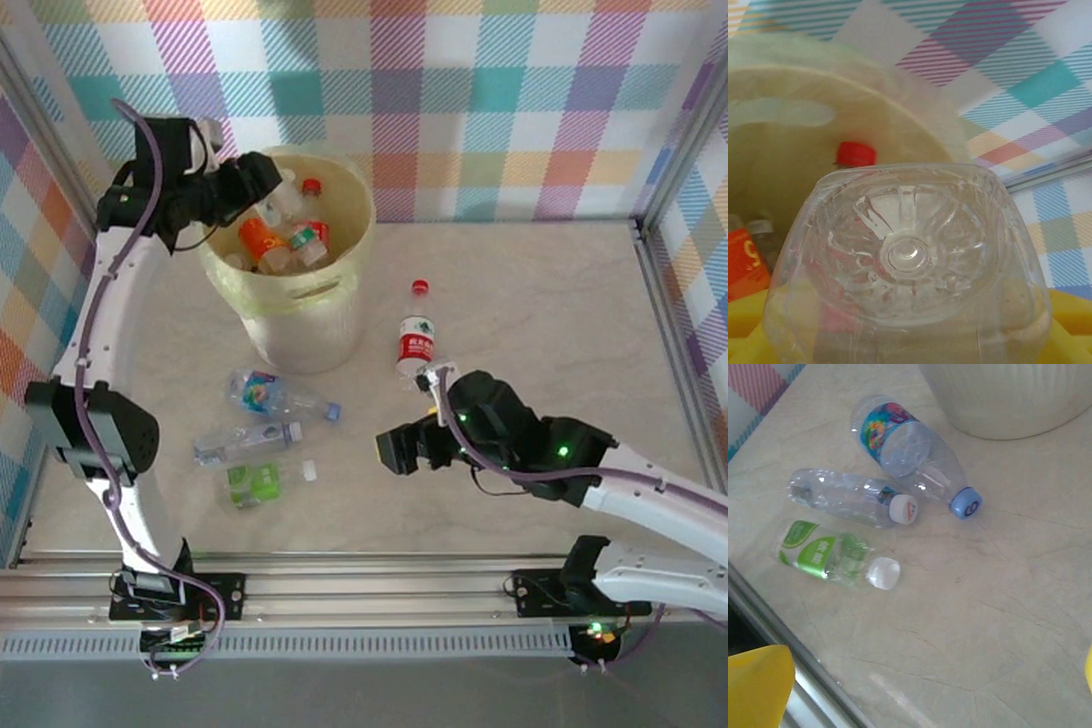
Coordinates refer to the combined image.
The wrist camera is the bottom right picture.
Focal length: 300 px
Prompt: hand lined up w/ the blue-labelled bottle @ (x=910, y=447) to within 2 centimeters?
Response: No

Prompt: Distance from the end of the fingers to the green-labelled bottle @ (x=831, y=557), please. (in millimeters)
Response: Distance is 245 millimeters.

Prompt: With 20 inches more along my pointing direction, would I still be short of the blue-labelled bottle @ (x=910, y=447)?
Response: No

